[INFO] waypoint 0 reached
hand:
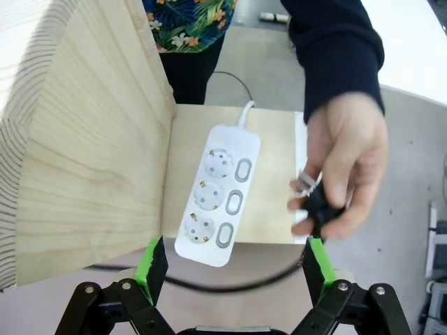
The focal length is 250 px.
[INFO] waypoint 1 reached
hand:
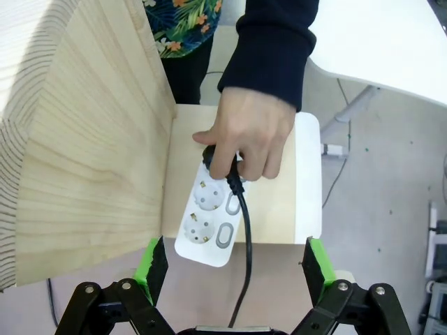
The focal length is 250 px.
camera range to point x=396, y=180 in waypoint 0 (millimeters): 1342
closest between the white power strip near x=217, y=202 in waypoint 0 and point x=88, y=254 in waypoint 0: point x=88, y=254 in waypoint 0
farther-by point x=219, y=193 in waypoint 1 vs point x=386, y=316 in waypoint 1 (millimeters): 246
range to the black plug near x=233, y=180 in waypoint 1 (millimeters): 282
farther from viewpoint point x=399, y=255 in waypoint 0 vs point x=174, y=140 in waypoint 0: point x=399, y=255 in waypoint 0
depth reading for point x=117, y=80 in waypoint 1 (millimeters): 159
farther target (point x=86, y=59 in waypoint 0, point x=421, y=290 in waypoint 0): point x=421, y=290 in waypoint 0
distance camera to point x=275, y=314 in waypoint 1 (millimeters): 366
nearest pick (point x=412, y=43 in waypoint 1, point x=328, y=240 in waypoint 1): point x=412, y=43 in waypoint 1
